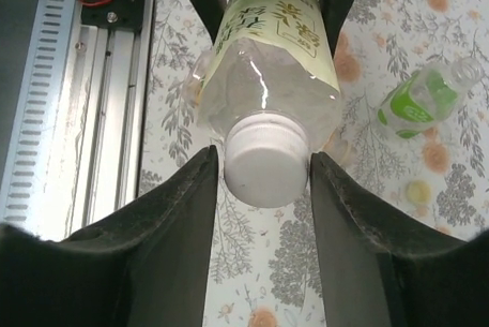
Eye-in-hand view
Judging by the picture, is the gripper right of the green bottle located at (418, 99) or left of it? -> Left.
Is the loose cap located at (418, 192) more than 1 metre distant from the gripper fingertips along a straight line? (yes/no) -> No.
